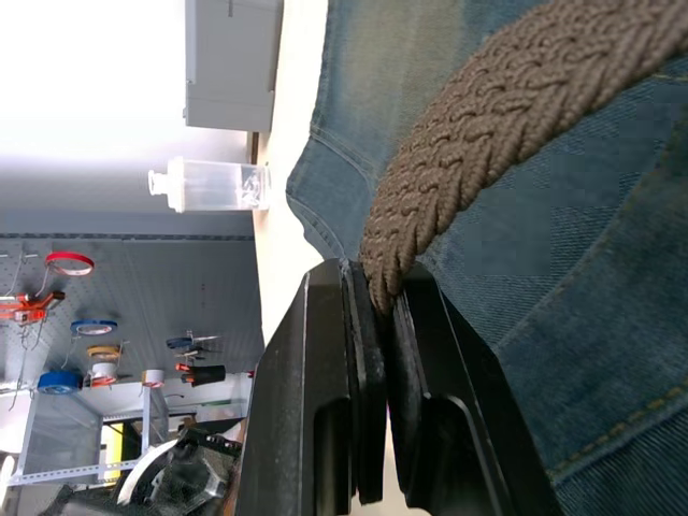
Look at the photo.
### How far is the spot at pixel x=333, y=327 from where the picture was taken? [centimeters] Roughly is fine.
Maybe 6 cm.

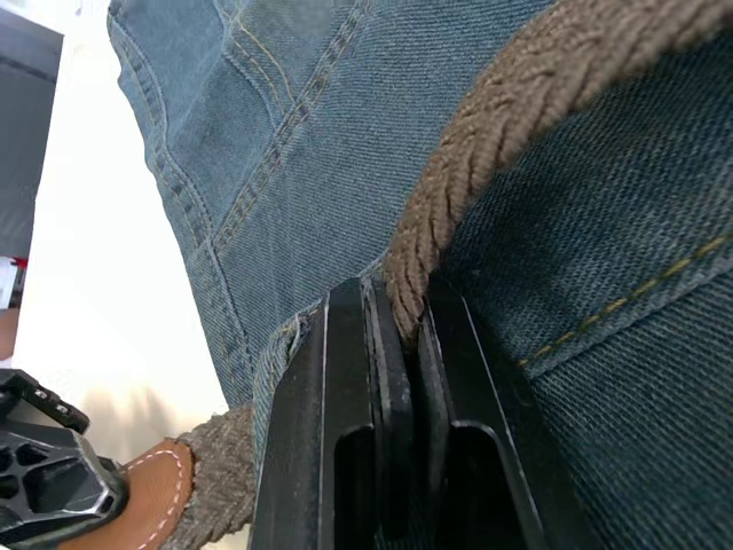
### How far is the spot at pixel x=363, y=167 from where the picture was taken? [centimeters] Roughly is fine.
Maybe 12 cm.

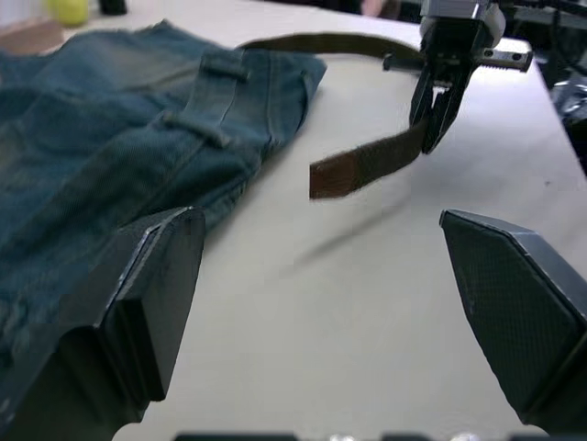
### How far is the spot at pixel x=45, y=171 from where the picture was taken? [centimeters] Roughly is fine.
Maybe 27 cm.

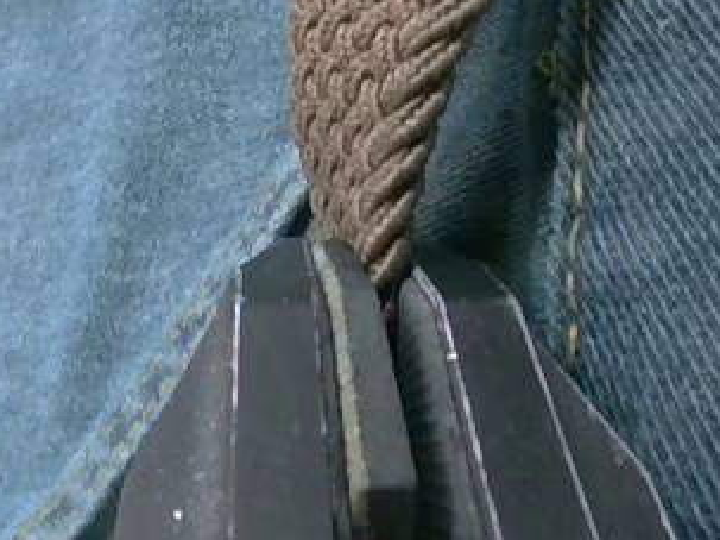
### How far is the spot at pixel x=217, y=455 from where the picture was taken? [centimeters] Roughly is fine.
Maybe 6 cm.

